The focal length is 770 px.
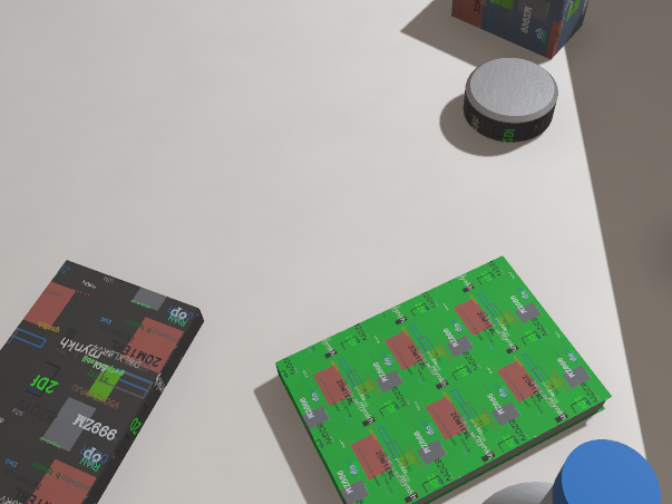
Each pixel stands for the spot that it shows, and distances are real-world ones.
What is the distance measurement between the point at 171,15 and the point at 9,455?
51.3cm

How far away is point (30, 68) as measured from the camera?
2.685ft

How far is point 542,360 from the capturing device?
57.1 centimetres

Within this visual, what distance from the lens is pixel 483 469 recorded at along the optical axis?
54.6 cm

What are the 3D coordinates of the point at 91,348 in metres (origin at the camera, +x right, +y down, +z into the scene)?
(-0.190, 0.075, 0.599)

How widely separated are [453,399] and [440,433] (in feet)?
0.09

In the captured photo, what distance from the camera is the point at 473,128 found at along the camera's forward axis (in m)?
0.73

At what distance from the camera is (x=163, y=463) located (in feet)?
1.85

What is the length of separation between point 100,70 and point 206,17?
13.2 cm

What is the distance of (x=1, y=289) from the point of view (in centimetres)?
66.0

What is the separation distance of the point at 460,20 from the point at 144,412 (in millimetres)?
523

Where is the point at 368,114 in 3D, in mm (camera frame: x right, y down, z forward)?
(32, -135, 753)

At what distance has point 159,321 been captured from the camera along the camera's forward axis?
0.61 m

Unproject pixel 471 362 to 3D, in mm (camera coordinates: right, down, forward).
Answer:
(101, 82, 573)

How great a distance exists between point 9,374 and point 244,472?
0.20 meters

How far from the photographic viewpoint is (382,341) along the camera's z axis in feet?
1.93

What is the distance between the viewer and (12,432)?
0.56 meters
